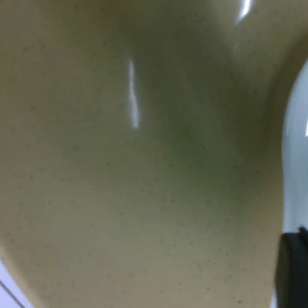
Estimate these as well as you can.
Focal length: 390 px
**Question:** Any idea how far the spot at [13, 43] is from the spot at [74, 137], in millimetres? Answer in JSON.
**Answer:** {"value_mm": 37}

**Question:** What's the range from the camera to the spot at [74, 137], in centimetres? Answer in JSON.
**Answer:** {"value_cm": 14.3}

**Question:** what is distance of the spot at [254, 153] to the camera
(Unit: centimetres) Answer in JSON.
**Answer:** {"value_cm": 16.9}

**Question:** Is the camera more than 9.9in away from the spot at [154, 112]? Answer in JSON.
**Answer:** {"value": false}

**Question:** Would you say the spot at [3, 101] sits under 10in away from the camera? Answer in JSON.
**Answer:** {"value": true}

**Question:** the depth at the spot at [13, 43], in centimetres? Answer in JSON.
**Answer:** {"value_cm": 12.3}

